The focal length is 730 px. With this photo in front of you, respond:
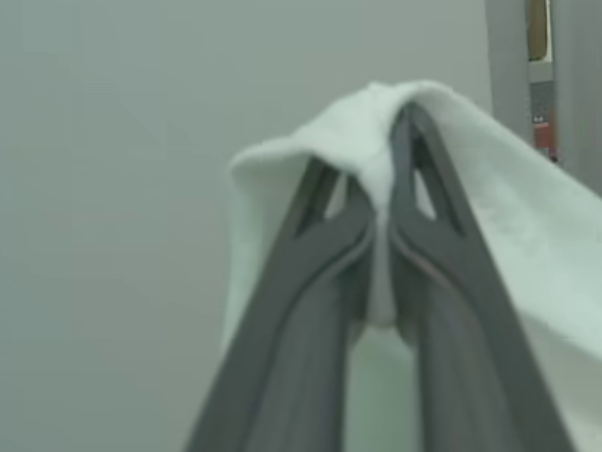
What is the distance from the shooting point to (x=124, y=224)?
538 millimetres

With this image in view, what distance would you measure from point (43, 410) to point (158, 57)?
0.911ft

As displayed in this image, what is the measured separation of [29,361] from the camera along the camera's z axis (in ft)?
1.87

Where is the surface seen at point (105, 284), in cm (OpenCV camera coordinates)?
(-14.0, 3.9, 55.2)

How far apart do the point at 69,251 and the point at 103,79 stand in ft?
0.41

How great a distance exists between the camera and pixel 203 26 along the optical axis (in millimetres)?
492

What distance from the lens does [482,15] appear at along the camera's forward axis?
49.6 cm

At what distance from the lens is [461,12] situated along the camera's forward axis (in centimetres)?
49.5

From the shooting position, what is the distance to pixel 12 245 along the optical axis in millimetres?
539

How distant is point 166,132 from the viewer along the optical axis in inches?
20.36

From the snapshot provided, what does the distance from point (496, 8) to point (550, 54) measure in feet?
0.18

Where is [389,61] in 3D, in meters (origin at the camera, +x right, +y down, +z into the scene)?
(0.063, -0.116, 0.504)

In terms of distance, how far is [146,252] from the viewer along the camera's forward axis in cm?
54.6

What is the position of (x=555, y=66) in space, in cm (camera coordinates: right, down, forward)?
(18.5, -11.4, 50.8)

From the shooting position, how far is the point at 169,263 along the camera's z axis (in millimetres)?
549

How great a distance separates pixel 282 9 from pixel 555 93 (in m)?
0.21
